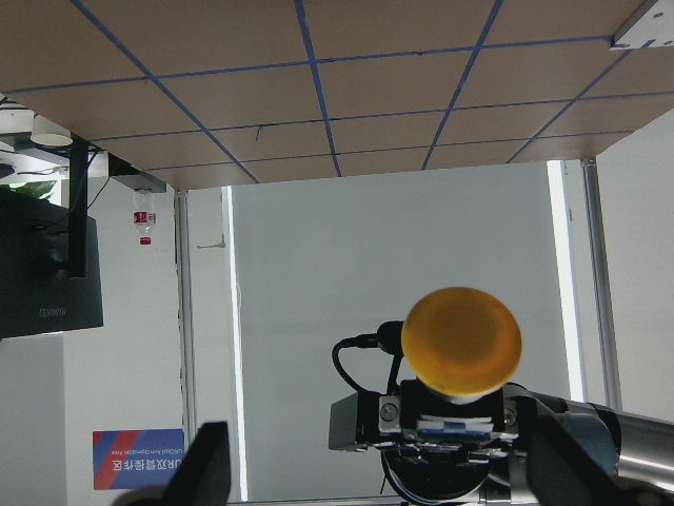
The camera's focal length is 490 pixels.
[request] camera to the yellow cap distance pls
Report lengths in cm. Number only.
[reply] 16.7
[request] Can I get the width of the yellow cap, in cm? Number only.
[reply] 4.0
